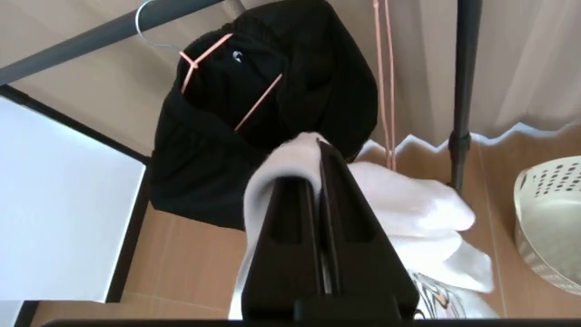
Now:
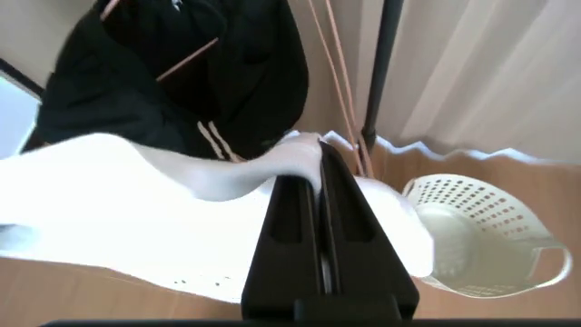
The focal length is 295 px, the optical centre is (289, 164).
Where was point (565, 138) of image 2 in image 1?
out of view
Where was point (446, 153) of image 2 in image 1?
[559, 127]
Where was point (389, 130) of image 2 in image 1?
[481, 122]
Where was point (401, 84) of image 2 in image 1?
[482, 66]
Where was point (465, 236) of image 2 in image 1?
out of view
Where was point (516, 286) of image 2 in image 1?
out of view
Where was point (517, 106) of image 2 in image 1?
out of view
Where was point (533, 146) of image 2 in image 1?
out of view
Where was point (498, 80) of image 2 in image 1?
out of view
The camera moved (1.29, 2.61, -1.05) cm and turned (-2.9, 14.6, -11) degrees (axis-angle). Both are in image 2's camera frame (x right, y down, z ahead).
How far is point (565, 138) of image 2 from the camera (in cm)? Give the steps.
Match in image 1: out of view, so can't triangulate
Estimated depth ≈ 112.5 cm
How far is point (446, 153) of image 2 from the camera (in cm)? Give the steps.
Match in image 1: (559, 127)
Lens distortion: small
With the camera's turn undone = (559, 127) rotated by (2.9, -14.6, 11) degrees = (449, 157)
Parallax in y = 157 - 153 = 4 px, too small to triangulate
Estimated depth ≈ 140.0 cm
